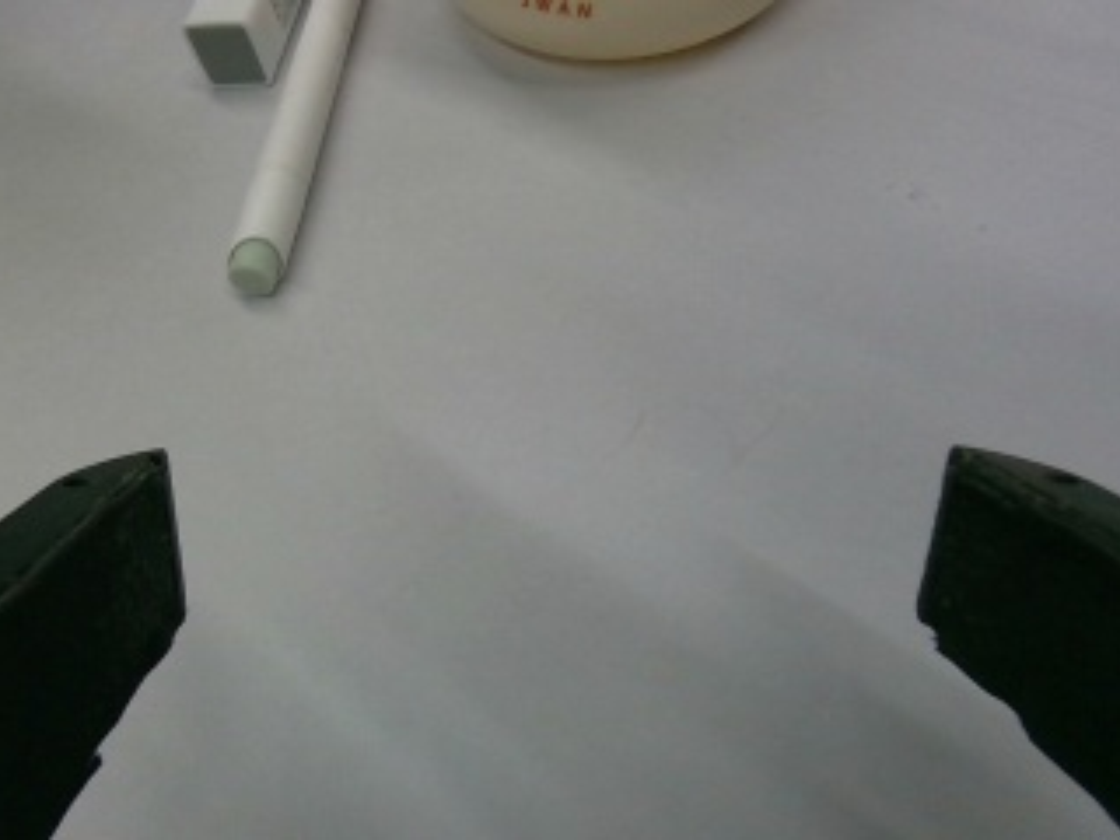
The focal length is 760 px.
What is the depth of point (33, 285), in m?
0.181
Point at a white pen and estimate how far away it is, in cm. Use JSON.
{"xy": [295, 148], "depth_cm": 17.9}
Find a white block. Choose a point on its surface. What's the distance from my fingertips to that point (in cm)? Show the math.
Where the fingertips would meet: pixel (537, 478), depth ≈ 11.2 cm
White block: pixel (246, 40), depth ≈ 19.7 cm
Forward = object depth - fingertip depth = 19.7 - 11.2 = 8.5 cm
Right of the fingertips ≈ -6.9 cm
Down from the fingertips ≈ -10.8 cm
Distance = √(forward² + right² + down²) = √(8.5² + (-6.9)² + (-10.8)²) = 15.4 cm
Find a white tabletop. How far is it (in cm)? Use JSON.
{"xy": [649, 351], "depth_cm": 14.9}
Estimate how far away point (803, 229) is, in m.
0.159
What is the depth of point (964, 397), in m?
0.135
